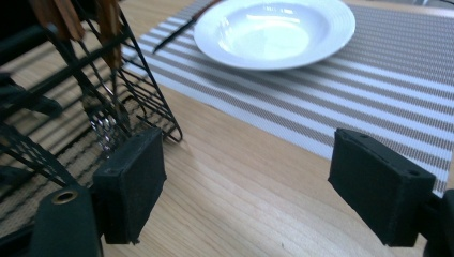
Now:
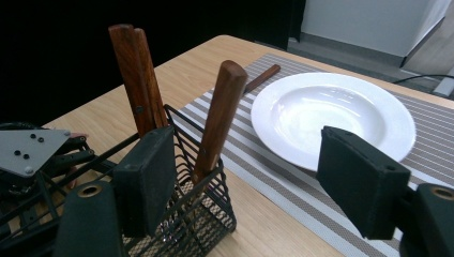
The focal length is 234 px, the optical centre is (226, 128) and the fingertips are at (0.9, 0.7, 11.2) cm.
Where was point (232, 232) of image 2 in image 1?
[180, 142]
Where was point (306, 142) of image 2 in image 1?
[252, 52]
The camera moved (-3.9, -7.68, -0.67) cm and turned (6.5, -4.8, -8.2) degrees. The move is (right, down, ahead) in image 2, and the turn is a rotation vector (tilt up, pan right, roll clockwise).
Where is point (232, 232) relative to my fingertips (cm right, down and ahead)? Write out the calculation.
Same point in image 1: (180, 142)
Lens distortion: small
Without the rotation = (180, 142) rotated by (-6.5, 4.8, 8.2) degrees = (196, 163)
Disparity in y = 163 − 232 = -69 px
Pixels from centre = 163 − 128 = 35 px
Depth = (focal length × move down − pixels from centre × move ahead) ÷ disparity = (234 × (-7.68) − 35 × (-0.67)) ÷ (-69) = (-1797.12 − (-23.45)) ÷ (-69) = -1773.67 ÷ (-69) = 25.7 cm
Right of the camera = (x − centre x) × depth ÷ focal length = (232 − 226) × 25.7 ÷ 234 = 0.7 cm
Down from the camera = (y − centre y) × depth ÷ focal length = (232 − 128) × 25.7 ÷ 234 = 11.4 cm
From the fingertips = (right, down, depth) − fingertips = (0.7, 11.4, 25.7) − (0.9, 0.7, 11.2) = (-0.2, 10.7, 14.5) cm
Between the fingers? no
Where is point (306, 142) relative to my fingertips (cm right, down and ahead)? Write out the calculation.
Same point in image 1: (252, 52)
Lens distortion: small
Without the rotation = (252, 52) rotated by (-6.5, 4.8, 8.2) degrees = (280, 85)
Disparity in y = 85 − 142 = -57 px
Pixels from centre = 85 − 128 = -43 px
Depth = (focal length × move down − pixels from centre × move ahead) ÷ disparity = (234 × (-7.68) − (-43) × (-0.67)) ÷ (-57) = (-1797.12 − 28.81) ÷ (-57) = -1825.93 ÷ (-57) = 32.0 cm
Right of the camera = (x − centre x) × depth ÷ focal length = (306 − 226) × 32.0 ÷ 234 = 10.9 cm
Down from the camera = (y − centre y) × depth ÷ focal length = (142 − 128) × 32.0 ÷ 234 = 1.9 cm
From the fingertips = (right, down, depth) − fingertips = (10.9, 1.9, 32.0) − (0.9, 0.7, 11.2) = (10.0, 1.2, 20.8) cm
Between the fingers? no
